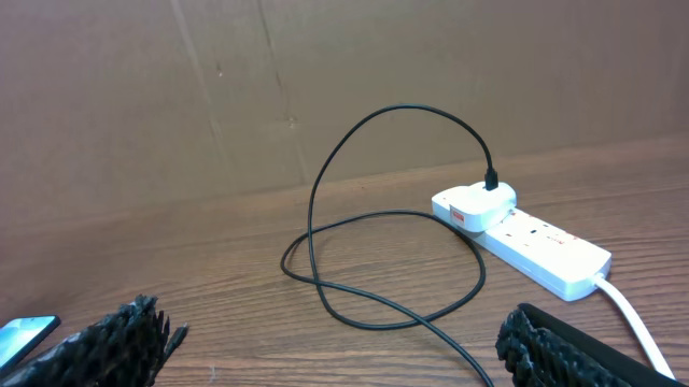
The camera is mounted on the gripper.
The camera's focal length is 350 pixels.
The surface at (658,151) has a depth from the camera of 502 mm.
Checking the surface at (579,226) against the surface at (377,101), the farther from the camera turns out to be the surface at (377,101).
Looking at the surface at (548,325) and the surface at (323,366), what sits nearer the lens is the surface at (548,325).
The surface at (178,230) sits 589 mm from the camera.
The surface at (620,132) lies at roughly 558 mm from the camera.
